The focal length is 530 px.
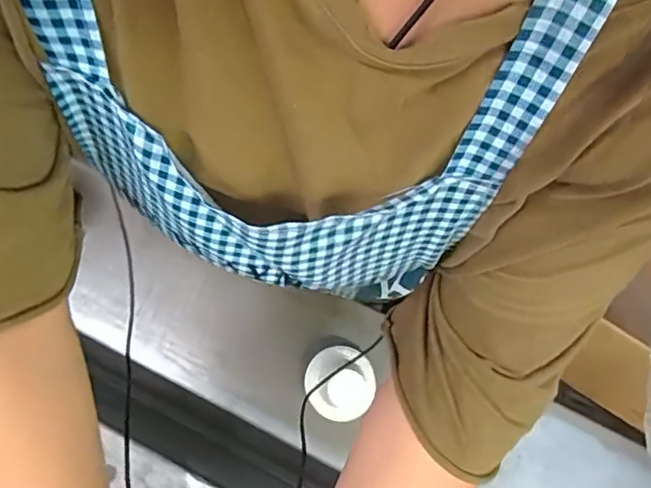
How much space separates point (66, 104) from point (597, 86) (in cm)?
24.3

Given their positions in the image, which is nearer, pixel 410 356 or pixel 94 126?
pixel 94 126

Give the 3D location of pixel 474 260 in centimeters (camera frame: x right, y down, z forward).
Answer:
(9.0, 1.0, 32.1)

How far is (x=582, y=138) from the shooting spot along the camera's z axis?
0.229m

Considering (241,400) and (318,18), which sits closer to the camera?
(318,18)

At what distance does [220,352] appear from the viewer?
77.6 cm

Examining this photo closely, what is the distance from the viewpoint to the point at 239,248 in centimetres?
31.2

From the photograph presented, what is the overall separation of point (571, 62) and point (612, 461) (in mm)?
745

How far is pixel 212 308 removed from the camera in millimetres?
781

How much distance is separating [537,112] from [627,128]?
0.118 ft

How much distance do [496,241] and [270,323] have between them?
0.537 meters

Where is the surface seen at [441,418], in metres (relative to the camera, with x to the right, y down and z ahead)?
(0.080, 0.121, 0.369)

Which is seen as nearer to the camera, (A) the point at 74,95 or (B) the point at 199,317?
(A) the point at 74,95

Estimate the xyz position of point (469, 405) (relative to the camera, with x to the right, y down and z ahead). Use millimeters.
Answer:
(98, 110, 364)

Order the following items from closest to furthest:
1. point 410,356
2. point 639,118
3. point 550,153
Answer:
1. point 639,118
2. point 550,153
3. point 410,356

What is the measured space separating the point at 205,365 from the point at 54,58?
0.598m

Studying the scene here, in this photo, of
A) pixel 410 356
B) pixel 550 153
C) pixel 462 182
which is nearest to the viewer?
pixel 550 153

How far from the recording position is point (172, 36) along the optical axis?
0.217 m

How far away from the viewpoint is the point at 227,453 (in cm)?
81.5

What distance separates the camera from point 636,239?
26.3 centimetres

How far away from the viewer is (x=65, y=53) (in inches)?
9.03

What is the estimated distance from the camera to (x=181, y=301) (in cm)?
77.7

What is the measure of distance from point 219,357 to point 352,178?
563mm
